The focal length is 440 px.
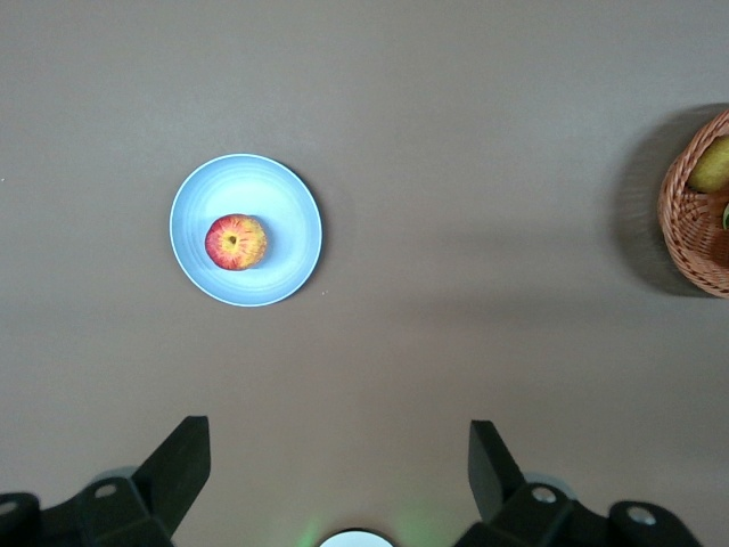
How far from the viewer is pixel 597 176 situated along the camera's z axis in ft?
1.87

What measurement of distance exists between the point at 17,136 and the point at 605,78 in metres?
0.76

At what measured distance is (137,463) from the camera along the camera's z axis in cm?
66.9

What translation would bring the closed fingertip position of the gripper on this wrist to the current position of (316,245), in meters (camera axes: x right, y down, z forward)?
(-0.057, -0.105, 0.411)

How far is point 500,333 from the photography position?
615 mm

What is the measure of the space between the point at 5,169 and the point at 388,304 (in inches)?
21.38

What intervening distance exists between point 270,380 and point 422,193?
33.8 centimetres

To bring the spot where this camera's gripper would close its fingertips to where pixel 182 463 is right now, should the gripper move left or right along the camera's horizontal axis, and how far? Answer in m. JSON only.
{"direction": "left", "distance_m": 0.044}

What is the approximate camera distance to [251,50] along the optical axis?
21.53 inches

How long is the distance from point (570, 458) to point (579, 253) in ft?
1.01

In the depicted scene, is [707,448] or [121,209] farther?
[707,448]

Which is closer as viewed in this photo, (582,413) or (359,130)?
(359,130)

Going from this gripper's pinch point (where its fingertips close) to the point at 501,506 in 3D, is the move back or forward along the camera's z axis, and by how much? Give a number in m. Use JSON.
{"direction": "back", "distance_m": 0.051}

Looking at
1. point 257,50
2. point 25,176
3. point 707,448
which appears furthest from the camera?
point 707,448

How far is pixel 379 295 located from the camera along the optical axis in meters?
0.61

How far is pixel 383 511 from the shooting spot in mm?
676

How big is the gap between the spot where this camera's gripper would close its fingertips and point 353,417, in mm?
502

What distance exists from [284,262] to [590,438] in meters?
0.51

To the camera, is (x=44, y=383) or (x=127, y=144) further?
(x=44, y=383)

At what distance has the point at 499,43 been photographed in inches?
21.28

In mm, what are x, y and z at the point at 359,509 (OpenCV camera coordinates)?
(-13, 357, 677)

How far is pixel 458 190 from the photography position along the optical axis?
57.8 cm

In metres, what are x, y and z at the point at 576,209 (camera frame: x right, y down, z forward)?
(0.275, -0.091, 0.579)

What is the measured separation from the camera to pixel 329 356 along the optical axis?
24.69 inches

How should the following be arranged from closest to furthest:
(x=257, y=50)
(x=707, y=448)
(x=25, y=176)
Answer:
(x=257, y=50)
(x=25, y=176)
(x=707, y=448)

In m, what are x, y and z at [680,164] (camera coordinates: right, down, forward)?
(0.358, -0.130, 0.501)

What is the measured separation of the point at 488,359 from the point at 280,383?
0.978 feet
